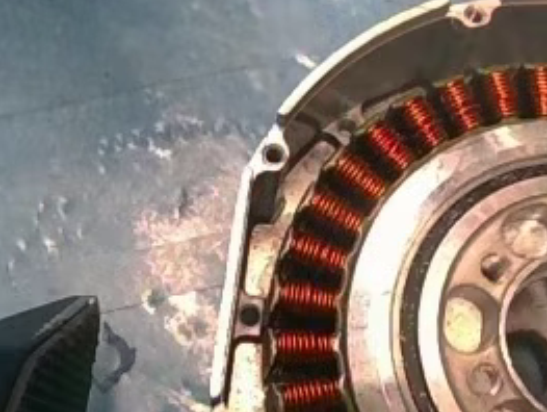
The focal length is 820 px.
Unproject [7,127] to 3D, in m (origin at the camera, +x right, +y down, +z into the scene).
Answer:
(-0.044, -0.013, 0.134)

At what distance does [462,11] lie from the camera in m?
0.114

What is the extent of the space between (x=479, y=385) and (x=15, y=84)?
0.088m

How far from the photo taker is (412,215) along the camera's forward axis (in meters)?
0.110

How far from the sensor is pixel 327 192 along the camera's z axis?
0.364 ft

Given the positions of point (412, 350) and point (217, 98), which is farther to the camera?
point (217, 98)

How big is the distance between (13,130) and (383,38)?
6.3cm

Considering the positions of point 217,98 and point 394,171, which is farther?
point 217,98

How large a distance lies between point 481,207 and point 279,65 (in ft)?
0.156

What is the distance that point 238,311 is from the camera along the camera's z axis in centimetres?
10.3

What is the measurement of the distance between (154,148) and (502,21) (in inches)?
2.25

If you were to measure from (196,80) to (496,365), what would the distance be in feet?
0.222

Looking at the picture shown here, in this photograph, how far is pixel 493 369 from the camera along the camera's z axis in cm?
10.8

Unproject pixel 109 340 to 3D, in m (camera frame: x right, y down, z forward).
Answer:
(-0.025, 0.021, 0.124)

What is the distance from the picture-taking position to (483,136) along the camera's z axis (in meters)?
0.114

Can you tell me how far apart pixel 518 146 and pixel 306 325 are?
0.127 feet

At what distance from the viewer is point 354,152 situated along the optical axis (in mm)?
114

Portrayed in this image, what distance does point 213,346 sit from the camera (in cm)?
12.6

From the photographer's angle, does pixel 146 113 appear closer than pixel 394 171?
No

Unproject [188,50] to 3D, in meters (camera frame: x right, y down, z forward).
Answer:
(-0.015, -0.026, 0.142)

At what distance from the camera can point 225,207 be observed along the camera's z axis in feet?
0.437
